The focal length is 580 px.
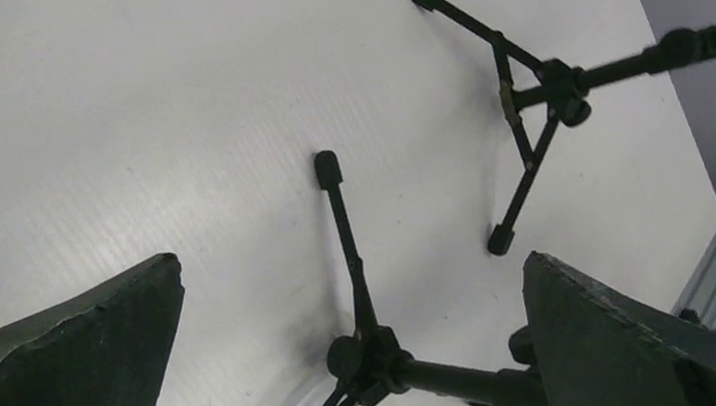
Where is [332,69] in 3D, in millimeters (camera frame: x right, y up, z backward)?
(-16, 82, -356)

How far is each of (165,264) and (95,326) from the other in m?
0.039

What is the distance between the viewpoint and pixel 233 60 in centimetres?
31.7

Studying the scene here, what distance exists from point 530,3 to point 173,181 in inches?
13.61

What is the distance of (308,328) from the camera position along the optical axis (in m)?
0.327

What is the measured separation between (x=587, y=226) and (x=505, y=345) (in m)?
0.146

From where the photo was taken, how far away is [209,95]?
30.7cm

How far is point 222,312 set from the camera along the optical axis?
0.979ft

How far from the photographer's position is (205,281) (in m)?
0.295

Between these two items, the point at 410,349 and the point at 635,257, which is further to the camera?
the point at 635,257

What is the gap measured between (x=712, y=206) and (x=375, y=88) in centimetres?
48.4

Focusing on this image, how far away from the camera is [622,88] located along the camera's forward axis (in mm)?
557

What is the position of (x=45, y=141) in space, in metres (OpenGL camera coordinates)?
(-0.140, 0.028, -0.259)

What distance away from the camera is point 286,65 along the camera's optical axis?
1.106 ft

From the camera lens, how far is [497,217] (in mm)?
431

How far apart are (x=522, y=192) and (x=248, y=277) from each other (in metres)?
0.208

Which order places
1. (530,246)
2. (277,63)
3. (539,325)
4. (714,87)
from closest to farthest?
(539,325) < (277,63) < (530,246) < (714,87)

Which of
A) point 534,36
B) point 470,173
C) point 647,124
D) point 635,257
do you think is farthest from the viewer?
point 647,124

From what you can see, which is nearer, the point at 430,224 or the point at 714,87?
the point at 430,224

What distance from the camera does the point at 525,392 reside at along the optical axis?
23.6cm

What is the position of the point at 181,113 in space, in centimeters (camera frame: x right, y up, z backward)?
(-9.1, 4.6, -29.7)

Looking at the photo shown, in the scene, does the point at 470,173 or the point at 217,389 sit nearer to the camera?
the point at 217,389

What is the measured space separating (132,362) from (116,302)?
1.5cm
